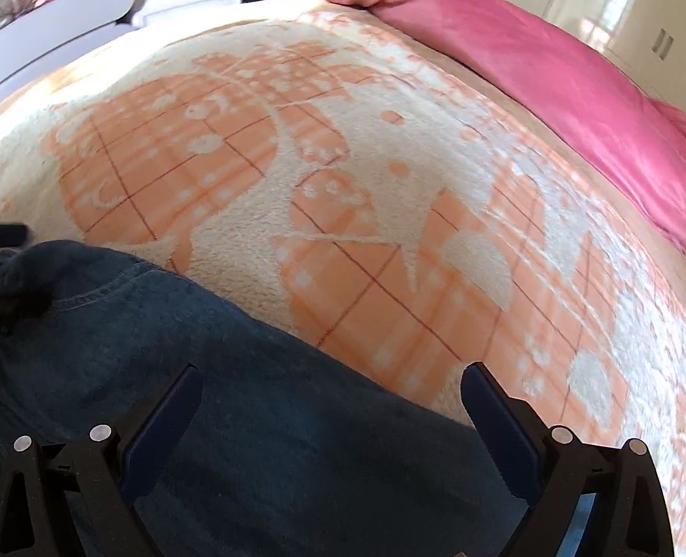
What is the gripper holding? Nothing clearly; it's open over dark blue fabric.
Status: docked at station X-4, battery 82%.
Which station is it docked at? Station X-4
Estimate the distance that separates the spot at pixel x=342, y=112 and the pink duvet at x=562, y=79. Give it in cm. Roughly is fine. approx. 42cm
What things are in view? Dark blue fabric, a cream and orange patterned blanket, shiny pink fabric, a pale cabinet-like surface and two gripper fingers.
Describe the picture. An open gripper is over dark blue denim-like fabric lying on a cream and orange patterned blanket, with shiny pink fabric behind.
